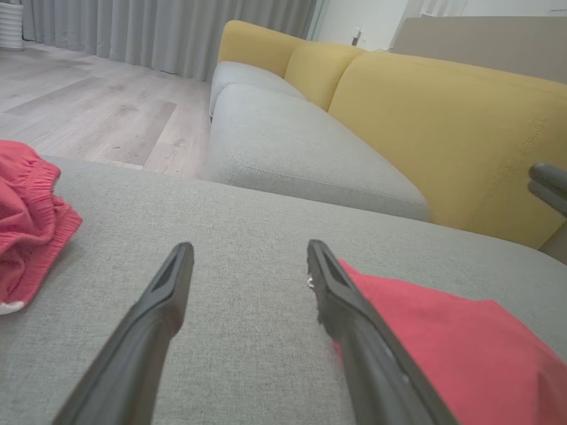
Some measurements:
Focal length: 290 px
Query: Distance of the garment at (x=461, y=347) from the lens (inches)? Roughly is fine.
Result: 8in or so.
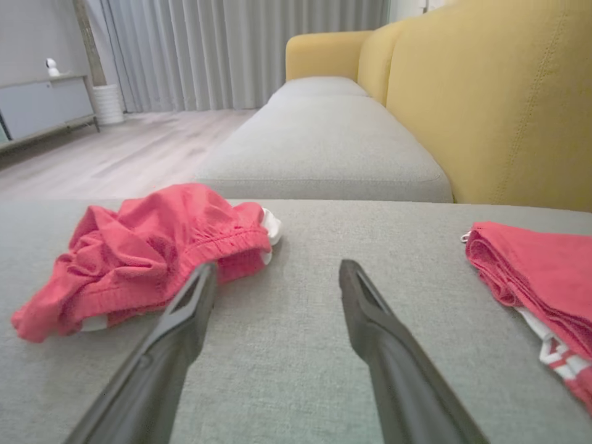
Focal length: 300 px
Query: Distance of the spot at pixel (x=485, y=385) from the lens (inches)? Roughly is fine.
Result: 7in or so.
